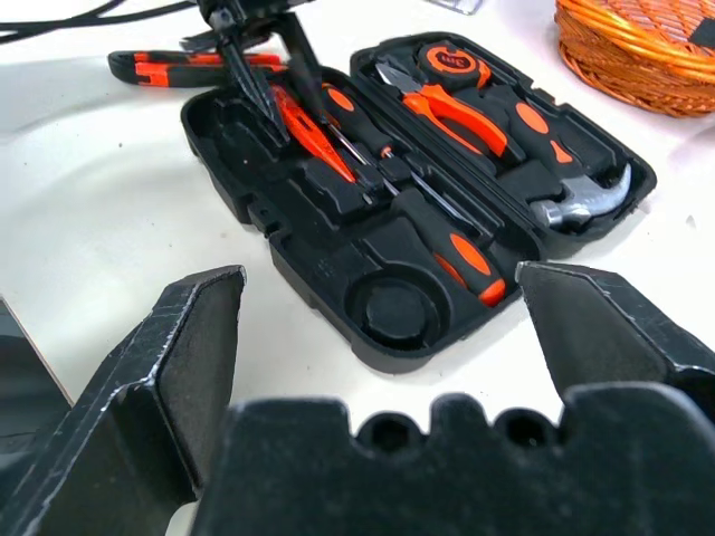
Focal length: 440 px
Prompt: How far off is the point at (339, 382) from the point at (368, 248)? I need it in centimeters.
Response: 8.0

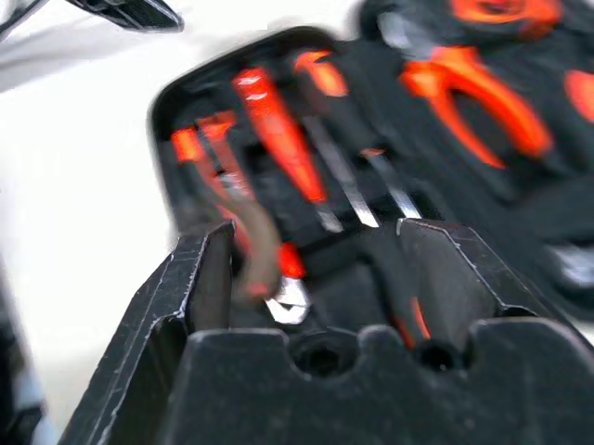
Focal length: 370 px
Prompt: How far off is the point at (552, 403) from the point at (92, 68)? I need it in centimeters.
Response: 35.1

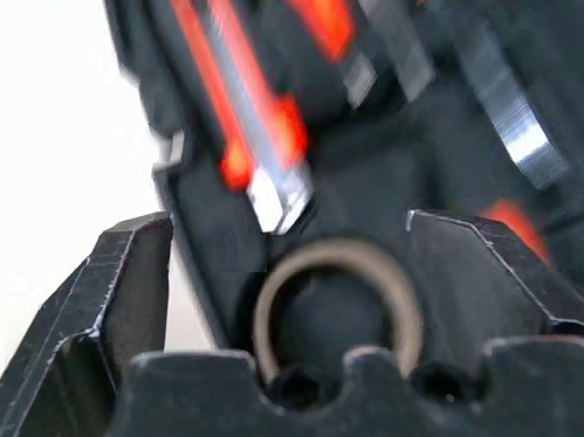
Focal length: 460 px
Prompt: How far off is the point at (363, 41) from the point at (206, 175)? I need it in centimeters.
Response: 7.6

